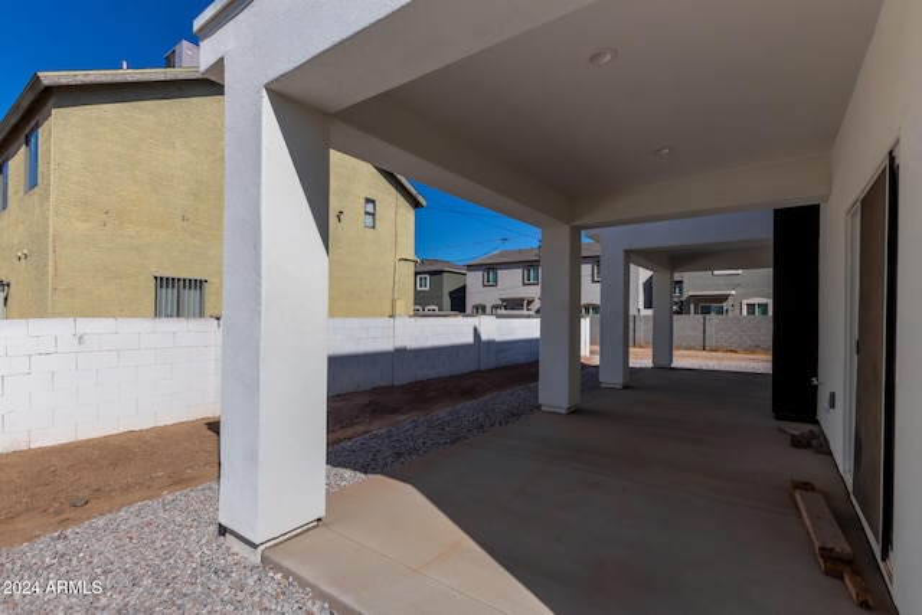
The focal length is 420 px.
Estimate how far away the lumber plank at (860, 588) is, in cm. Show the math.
Edge pixels: (847, 567), (867, 609)
True size ≈ 21.6 cm
Size in the image = sqrt((867 - 847)^2 + (609 - 567)^2) = 47 px
Depth = focal length * true size / size in the image = 420 * 21.6 / 47 = 193.0 cm
